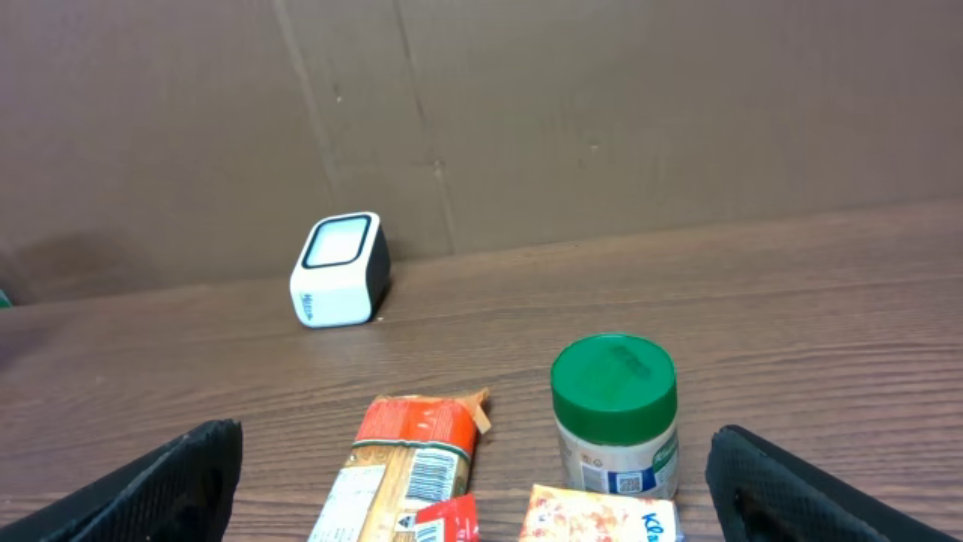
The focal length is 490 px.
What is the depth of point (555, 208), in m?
0.610
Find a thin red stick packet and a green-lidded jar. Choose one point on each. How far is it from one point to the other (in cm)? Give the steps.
Thin red stick packet: pixel (449, 520), depth ≈ 25.4 cm
Green-lidded jar: pixel (613, 369), depth ≈ 26.2 cm
Difference across the image ≈ 11.7 cm
Depth difference = 26.2 - 25.4 = 0.8 cm
Straight-line distance = √(difference across the image² + depth difference²) = √(11.7² + 0.8²) = 11.7 cm
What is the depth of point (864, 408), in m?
0.309
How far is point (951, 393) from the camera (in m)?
0.307
